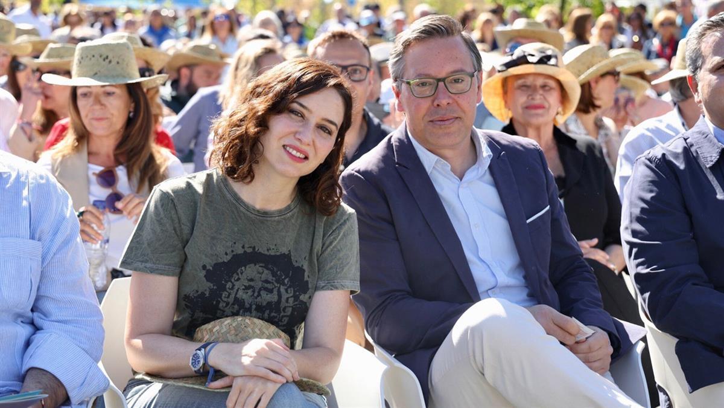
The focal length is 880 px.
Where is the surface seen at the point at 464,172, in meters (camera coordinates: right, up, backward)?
(0.41, 0.13, -3.51)

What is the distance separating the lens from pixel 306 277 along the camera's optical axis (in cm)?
295

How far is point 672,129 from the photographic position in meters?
4.52

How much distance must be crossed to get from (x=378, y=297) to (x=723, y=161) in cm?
137

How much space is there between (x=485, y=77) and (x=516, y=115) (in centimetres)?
101

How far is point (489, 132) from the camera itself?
12.0 feet

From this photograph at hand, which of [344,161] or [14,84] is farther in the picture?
[14,84]

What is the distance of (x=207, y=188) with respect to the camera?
291 cm

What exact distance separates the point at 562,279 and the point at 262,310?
4.27 ft

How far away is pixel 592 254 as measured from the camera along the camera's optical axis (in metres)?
4.27

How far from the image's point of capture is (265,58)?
218 inches

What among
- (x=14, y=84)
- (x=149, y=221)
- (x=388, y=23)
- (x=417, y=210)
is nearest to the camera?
(x=149, y=221)

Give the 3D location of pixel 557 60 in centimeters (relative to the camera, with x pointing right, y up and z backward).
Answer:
(111, 82, -500)

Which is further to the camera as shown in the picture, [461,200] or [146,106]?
[146,106]

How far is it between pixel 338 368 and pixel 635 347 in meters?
1.08

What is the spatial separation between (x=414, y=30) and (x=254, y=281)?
125 centimetres

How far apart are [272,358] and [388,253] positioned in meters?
0.81

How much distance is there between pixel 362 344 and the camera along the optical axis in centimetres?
387

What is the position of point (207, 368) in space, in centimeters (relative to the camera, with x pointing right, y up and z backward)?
(-47, -50, -265)

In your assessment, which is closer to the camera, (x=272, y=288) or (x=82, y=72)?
(x=272, y=288)

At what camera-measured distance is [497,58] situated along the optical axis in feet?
20.3

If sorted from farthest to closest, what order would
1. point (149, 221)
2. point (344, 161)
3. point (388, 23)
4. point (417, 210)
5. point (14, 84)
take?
point (388, 23) > point (14, 84) > point (344, 161) > point (417, 210) > point (149, 221)

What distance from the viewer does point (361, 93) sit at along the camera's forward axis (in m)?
4.95
